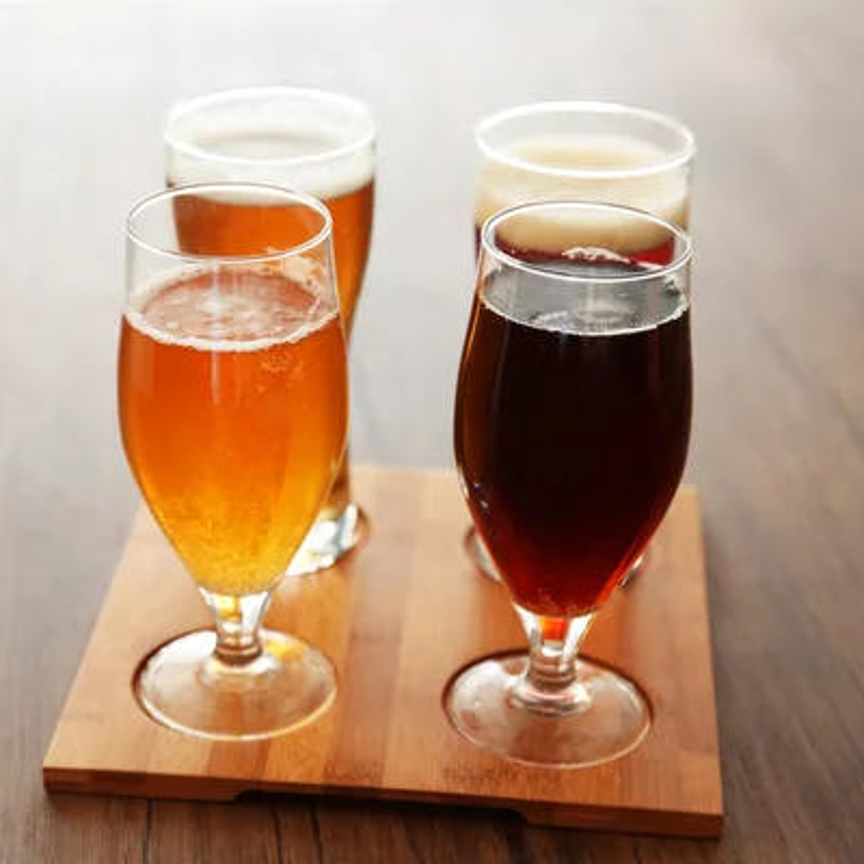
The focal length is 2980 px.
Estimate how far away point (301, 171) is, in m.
0.97
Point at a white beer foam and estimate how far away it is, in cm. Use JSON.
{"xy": [584, 189], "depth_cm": 98.3}
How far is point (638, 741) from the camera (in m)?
0.88
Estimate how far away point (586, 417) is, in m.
0.84
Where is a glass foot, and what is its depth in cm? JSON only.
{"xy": [543, 729], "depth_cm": 88.7}
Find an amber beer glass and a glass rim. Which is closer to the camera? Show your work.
Amber beer glass: pixel (567, 459), depth ≈ 84.7 cm
Glass rim: pixel (588, 109), depth ≈ 102.5 cm
Depths: 84.7 < 102.5
Answer: amber beer glass
